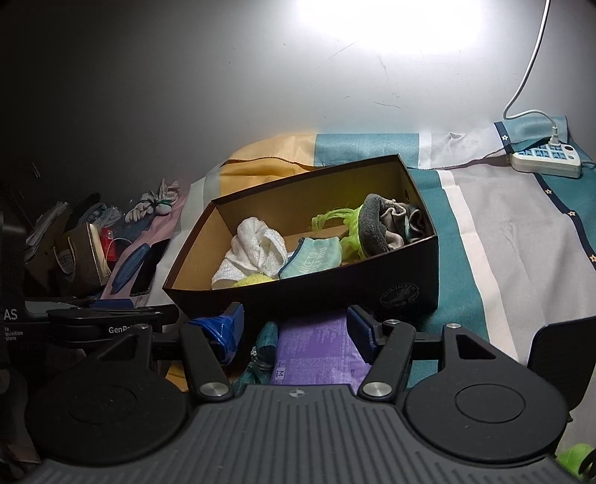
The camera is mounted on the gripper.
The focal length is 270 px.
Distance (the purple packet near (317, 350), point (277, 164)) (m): 0.462
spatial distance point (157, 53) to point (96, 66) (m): 0.289
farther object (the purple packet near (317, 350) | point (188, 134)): point (188, 134)
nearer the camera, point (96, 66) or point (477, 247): point (477, 247)
